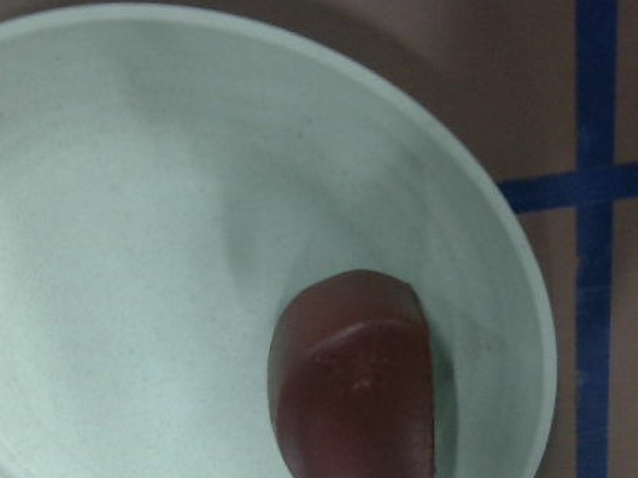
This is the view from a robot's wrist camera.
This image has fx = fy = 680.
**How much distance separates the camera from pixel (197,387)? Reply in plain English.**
It's about 202 millimeters away.

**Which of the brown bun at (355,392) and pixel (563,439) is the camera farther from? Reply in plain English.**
That's pixel (563,439).

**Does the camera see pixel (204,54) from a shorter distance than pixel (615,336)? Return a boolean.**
True

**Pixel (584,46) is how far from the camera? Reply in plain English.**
Depth: 168 millimeters.

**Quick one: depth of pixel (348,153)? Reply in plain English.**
Approximately 172 millimeters.

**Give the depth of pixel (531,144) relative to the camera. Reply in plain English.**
That's 177 millimeters.

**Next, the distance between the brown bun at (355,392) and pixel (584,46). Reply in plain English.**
Somewhere around 101 millimeters.

